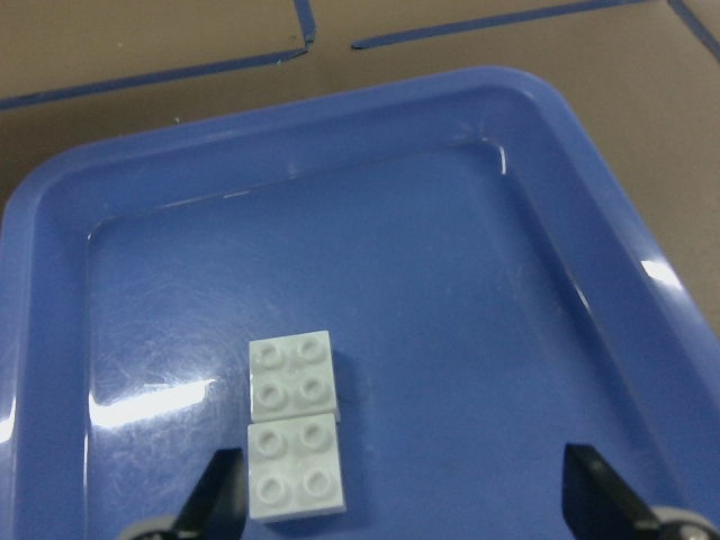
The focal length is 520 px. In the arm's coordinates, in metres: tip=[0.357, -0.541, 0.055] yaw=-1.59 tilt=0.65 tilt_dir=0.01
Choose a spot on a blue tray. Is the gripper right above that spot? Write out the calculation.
Blue tray: pixel (439, 219)
Where the gripper would land: (398, 486)
Error right in the picture ≈ 0.026 m
Error up in the picture ≈ 0.122 m
Picture right, in the arm's axes = (cos(yaw), sin(yaw)) = (cos(-1.59), sin(-1.59)) = (-0.019, -1.000)
Picture up, in the arm's axes = (-sin(yaw), cos(yaw)) = (1.000, -0.019)
Move = error right × picture right + error up × picture up = 0.026 × (-0.019, -1.000) + 0.122 × (1.000, -0.019) = (0.122, -0.028) m
Goal = tip + move = (0.357, -0.541) + (0.122, -0.028) = (0.479, -0.569) m
Distance to move = √(0.122² + (-0.028)²) = 0.125 m
Lined up (within 0.02 m)? 0.125 ≥ 0.02, so no
